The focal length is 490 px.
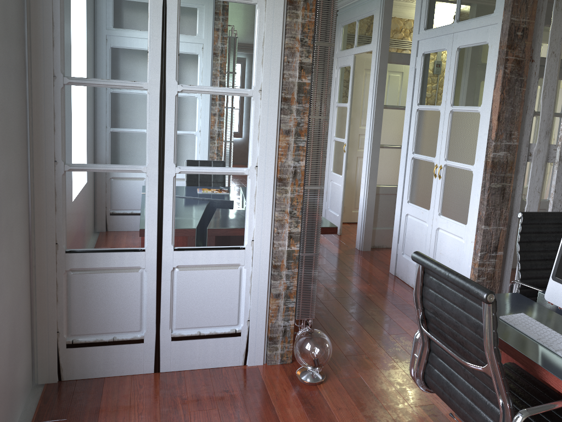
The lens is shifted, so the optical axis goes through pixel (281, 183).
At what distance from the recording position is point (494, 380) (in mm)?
1504

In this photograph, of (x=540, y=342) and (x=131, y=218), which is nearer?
(x=540, y=342)

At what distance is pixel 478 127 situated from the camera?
11.6 feet

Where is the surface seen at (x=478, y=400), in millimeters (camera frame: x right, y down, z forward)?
(680, 745, 1670)

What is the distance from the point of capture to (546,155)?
10.3 ft

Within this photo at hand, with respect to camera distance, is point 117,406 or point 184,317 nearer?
point 117,406

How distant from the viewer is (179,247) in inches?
106

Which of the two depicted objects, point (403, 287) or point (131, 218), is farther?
point (403, 287)

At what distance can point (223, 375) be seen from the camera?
9.12ft

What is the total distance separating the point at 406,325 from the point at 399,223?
3.98 feet

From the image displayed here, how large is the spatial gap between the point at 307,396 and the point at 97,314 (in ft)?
3.98

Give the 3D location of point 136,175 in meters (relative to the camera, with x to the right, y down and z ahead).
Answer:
(-0.76, -0.04, 2.57)

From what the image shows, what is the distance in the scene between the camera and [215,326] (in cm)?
282

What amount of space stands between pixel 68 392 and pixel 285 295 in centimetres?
126

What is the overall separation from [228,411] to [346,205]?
4434 millimetres

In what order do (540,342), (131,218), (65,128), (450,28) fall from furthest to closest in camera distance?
(450,28) → (131,218) → (65,128) → (540,342)

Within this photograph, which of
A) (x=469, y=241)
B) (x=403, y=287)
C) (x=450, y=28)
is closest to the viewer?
(x=469, y=241)

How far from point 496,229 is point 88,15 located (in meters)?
2.65

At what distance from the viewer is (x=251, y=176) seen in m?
2.71

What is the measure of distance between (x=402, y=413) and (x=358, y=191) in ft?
14.1

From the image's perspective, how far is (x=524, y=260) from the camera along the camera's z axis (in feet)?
8.98

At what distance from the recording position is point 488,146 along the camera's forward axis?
3.00 meters

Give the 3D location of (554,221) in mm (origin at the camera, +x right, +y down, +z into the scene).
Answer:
(1573, 215, 2800)
